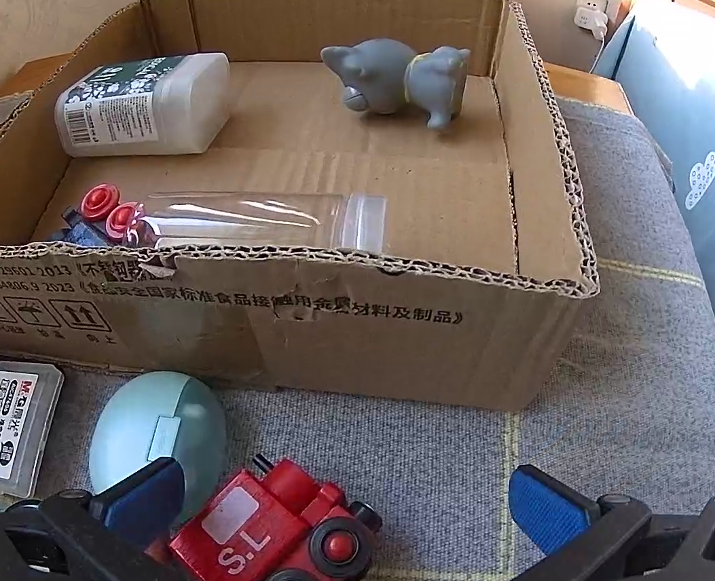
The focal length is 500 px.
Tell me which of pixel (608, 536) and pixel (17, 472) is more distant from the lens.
Pixel (17, 472)
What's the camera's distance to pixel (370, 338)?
6in
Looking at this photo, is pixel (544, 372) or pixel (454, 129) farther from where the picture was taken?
Pixel (454, 129)
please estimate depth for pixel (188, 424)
6in
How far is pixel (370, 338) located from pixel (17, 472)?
6in
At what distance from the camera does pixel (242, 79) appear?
12in
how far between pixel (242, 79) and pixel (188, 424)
10in
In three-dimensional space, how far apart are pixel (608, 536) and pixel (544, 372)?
4in
